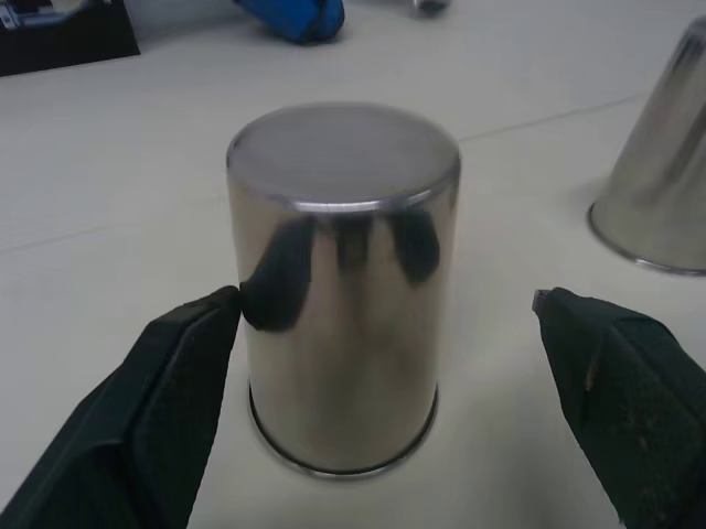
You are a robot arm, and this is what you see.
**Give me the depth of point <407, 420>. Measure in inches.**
4.5 in

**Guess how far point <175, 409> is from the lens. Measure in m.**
0.066 m

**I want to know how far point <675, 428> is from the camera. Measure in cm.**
5.8 cm

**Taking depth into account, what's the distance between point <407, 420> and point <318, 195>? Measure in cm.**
6.7 cm

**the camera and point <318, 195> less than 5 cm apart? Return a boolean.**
false

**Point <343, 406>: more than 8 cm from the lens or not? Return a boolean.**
true

